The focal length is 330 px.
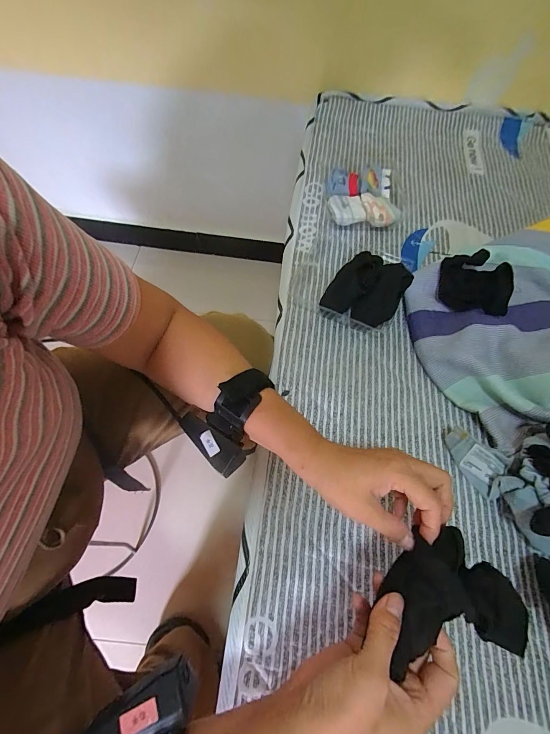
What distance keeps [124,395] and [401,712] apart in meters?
0.396

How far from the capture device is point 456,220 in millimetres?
535

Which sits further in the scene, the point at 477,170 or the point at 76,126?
the point at 76,126

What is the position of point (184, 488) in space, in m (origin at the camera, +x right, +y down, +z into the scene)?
(-0.213, 0.296, 0.784)

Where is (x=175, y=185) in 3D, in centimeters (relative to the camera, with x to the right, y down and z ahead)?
(-24.5, -45.2, 87.1)

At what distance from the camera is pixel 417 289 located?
0.442m

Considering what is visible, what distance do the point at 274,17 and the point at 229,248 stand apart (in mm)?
519

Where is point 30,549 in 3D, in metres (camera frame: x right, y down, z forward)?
(-0.189, 0.143, 0.258)

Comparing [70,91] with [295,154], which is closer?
[295,154]

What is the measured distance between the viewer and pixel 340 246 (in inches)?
20.05

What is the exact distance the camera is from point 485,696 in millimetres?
266

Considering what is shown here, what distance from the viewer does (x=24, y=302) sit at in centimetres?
22.1

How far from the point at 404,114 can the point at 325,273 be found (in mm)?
414

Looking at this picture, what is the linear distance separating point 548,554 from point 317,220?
0.526 metres

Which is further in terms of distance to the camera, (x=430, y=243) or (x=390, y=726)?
(x=430, y=243)

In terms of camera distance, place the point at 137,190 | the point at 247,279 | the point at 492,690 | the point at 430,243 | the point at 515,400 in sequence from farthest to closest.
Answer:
the point at 247,279 > the point at 137,190 > the point at 430,243 > the point at 515,400 > the point at 492,690

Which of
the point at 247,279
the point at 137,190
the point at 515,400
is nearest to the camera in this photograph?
the point at 515,400

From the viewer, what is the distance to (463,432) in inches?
13.79

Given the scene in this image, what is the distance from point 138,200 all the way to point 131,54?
303 millimetres

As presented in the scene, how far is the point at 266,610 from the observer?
0.972 feet

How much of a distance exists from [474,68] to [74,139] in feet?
2.874

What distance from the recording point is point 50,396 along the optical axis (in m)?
0.264

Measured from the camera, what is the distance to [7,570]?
0.238 metres
